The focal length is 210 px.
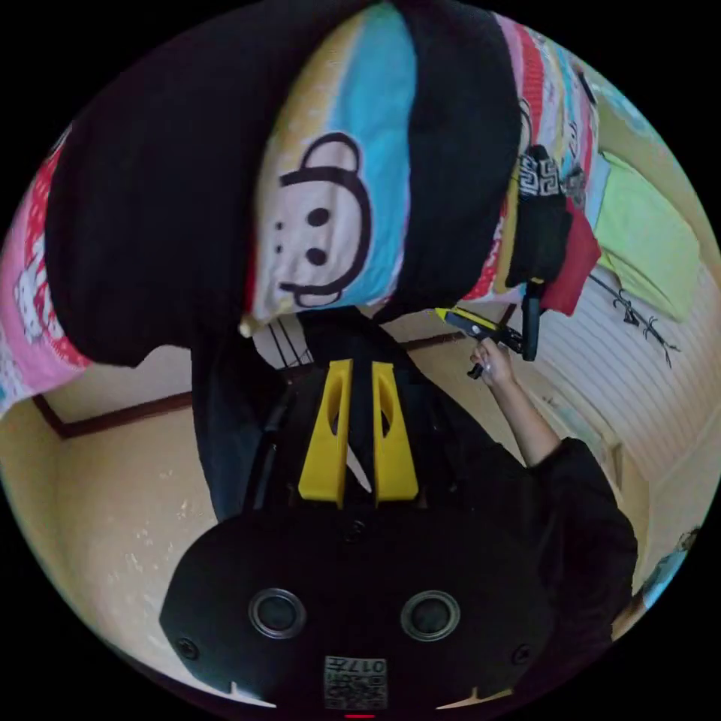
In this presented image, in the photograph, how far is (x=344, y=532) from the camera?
1.82 inches

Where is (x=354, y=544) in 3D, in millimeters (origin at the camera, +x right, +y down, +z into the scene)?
(-3, 45, 43)

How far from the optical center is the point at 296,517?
0.160ft

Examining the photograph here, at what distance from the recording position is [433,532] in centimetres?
4.5

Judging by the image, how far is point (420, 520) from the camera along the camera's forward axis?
48 millimetres

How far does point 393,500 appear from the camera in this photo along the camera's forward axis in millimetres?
62

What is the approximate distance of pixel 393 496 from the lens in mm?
62

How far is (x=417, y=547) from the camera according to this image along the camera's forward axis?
0.139ft

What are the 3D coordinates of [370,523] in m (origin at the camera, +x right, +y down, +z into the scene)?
(0.002, 0.042, 0.048)

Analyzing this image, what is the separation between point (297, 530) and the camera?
4.6 centimetres

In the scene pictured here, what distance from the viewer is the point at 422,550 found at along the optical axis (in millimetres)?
41
